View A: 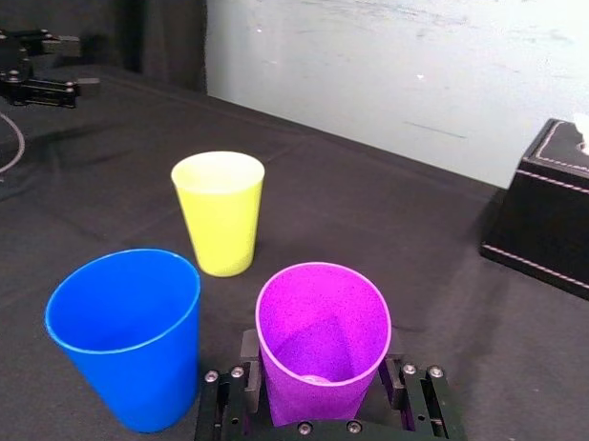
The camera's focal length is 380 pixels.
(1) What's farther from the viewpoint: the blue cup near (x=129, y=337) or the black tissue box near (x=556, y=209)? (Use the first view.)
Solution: the black tissue box
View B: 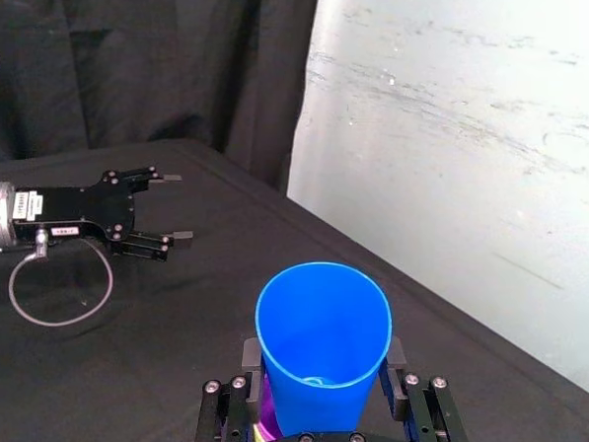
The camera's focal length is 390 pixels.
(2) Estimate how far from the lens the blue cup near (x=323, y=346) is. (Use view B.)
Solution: about 20.3 centimetres
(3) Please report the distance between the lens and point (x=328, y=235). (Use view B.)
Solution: about 59.4 centimetres
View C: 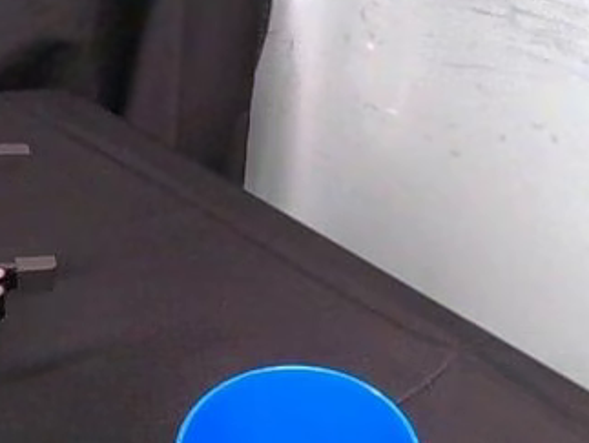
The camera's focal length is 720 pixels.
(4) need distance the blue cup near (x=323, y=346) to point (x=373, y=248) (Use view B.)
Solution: about 73.9 centimetres
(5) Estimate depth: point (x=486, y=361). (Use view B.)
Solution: about 41.3 centimetres
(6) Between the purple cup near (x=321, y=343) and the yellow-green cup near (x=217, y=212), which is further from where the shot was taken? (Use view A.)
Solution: the yellow-green cup
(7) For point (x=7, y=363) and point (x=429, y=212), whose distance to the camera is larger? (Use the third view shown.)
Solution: point (x=429, y=212)
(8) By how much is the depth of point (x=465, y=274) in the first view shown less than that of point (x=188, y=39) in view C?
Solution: 55.8 centimetres
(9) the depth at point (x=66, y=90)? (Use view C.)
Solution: about 82.4 centimetres
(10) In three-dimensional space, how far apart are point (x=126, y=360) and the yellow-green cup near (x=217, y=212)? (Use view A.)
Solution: about 12.3 centimetres
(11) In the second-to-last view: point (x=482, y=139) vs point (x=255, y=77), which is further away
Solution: point (x=255, y=77)
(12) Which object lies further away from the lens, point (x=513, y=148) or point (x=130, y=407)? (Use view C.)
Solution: point (x=513, y=148)
